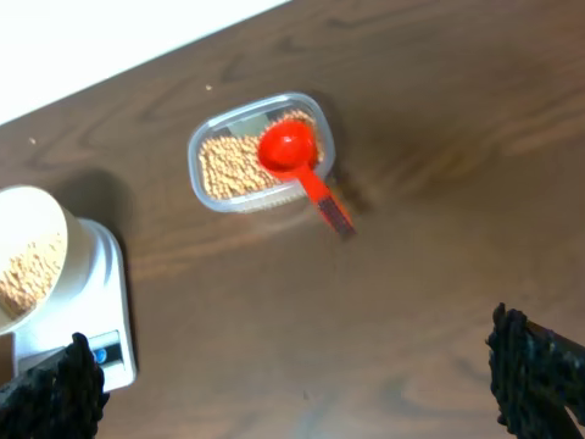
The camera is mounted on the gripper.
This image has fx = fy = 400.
[INFO] Euclidean distance to the scale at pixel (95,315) from fingertips (m): 0.442
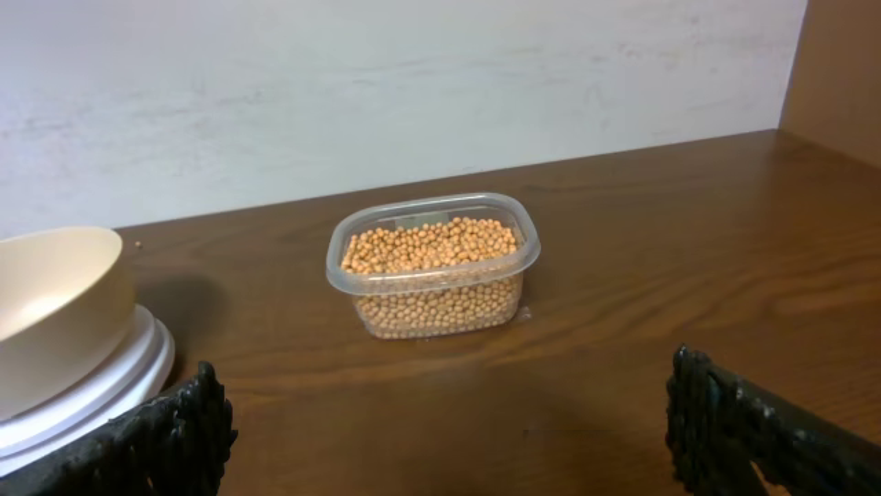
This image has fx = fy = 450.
[INFO] Euclidean distance to the bowl at pixel (65,283) from fingertips (m): 0.408
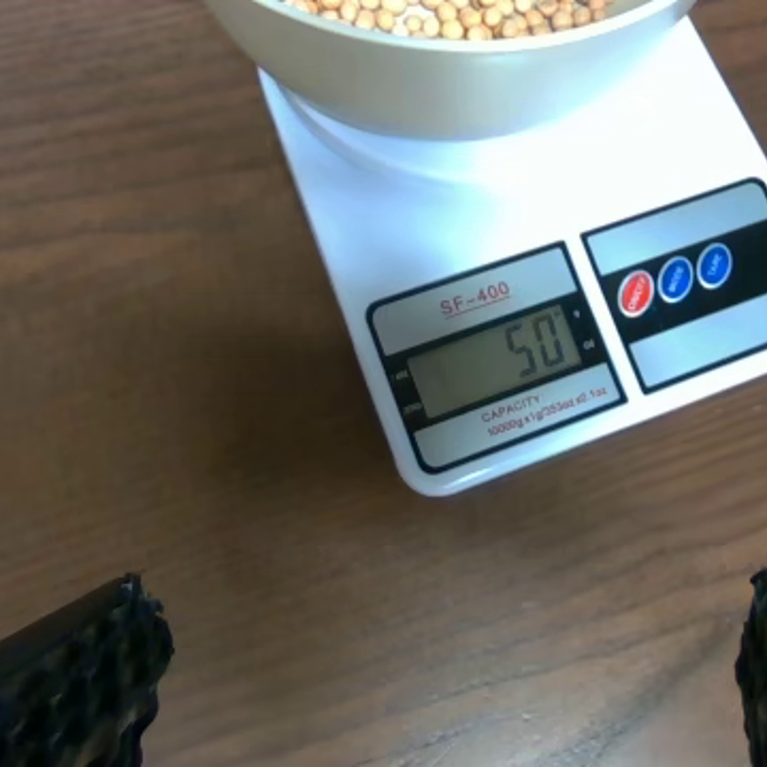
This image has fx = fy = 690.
[INFO] Euclidean distance to the scale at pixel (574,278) from fingertips (m): 0.148
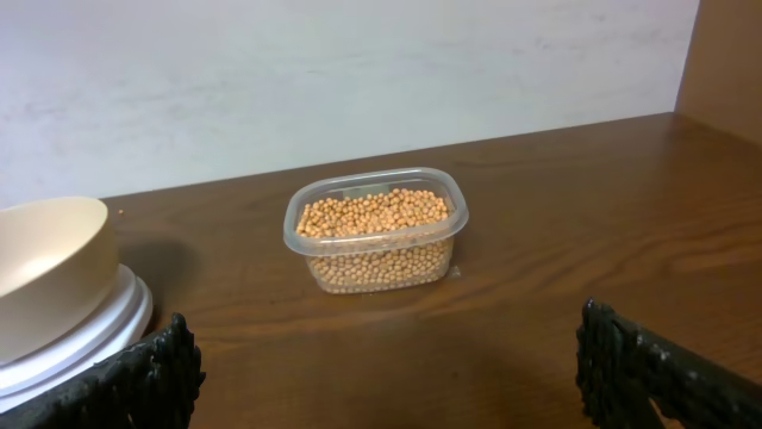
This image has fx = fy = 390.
[INFO] Euclidean distance to the bowl at pixel (54,231) from fingertips (m): 0.408
